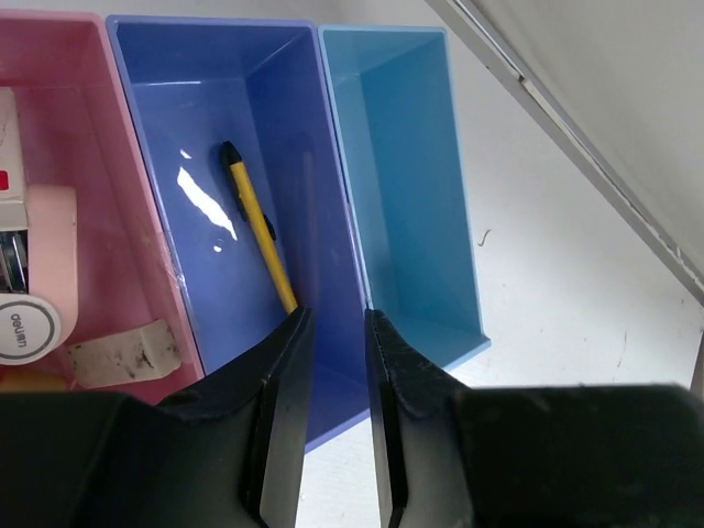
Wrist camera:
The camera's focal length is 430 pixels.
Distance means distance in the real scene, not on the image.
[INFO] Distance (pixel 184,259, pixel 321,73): 10.9 cm.
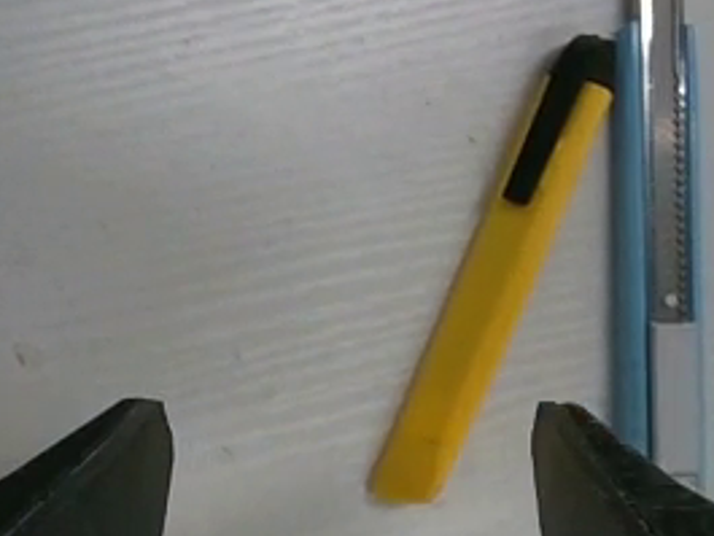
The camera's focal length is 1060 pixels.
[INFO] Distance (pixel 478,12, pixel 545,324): 6.6 cm.
